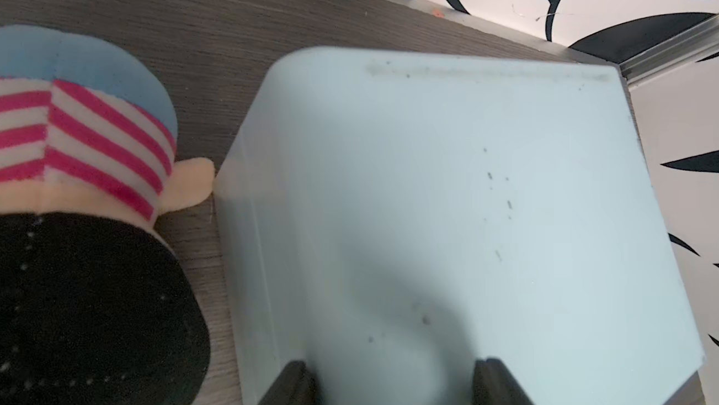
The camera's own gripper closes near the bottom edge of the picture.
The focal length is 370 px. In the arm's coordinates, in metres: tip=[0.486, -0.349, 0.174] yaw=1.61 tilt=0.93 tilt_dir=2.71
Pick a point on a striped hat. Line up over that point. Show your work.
Striped hat: at (37, 104)
Where the gripper would land: (385, 383)
Gap right in the image ≈ -0.103 m
Gap up in the image ≈ 0.084 m
Image right, in the arm's axes = (cos(yaw), sin(yaw)) = (cos(1.61), sin(1.61)) = (-0.039, 0.999)
Image up, in the arm's axes = (-sin(yaw), cos(yaw)) = (-0.999, -0.039)
Move = gap right · image right + gap up · image up = -0.103 · (-0.039, 0.999) + 0.084 · (-0.999, -0.039) = (-0.080, -0.106) m
Target = tip + move = (0.486, -0.349) + (-0.080, -0.106) = (0.406, -0.455) m
Length of the move = √((-0.080)² + (-0.106)²) = 0.133 m
Lined up already (within 0.02 m)? 0.133 ≥ 0.02, so no
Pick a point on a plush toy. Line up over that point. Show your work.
Plush toy: at (30, 334)
Where the gripper would land: (385, 383)
Gap right in the image ≈ -0.084 m
Gap up in the image ≈ 0.011 m
Image right, in the arm's axes = (cos(yaw), sin(yaw)) = (cos(1.61), sin(1.61)) = (-0.039, 0.999)
Image up, in the arm's axes = (-sin(yaw), cos(yaw)) = (-0.999, -0.039)
Move = gap right · image right + gap up · image up = -0.084 · (-0.039, 0.999) + 0.011 · (-0.999, -0.039) = (-0.008, -0.084) m
Target = tip + move = (0.486, -0.349) + (-0.008, -0.084) = (0.478, -0.433) m
Length of the move = √((-0.008)² + (-0.084)²) = 0.084 m
Lined up already (within 0.02 m)? 0.084 ≥ 0.02, so no
